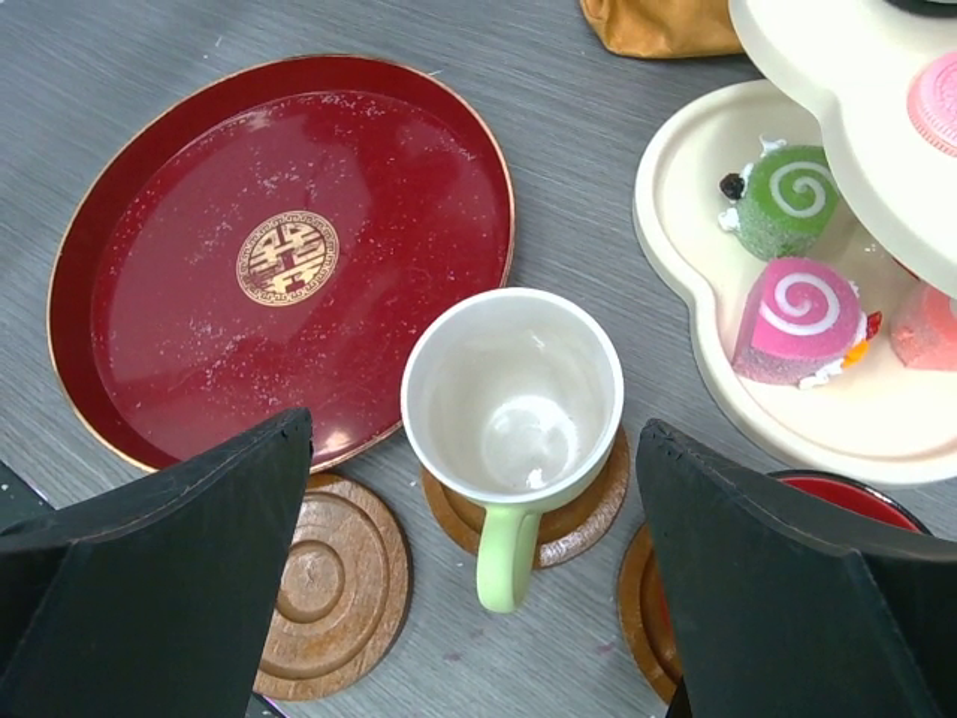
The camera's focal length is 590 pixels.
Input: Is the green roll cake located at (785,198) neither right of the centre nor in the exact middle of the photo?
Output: no
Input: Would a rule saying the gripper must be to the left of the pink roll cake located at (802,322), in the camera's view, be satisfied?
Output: yes
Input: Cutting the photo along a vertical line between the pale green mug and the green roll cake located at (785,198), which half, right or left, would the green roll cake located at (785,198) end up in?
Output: right
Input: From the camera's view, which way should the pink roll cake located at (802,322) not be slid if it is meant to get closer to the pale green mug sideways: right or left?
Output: right
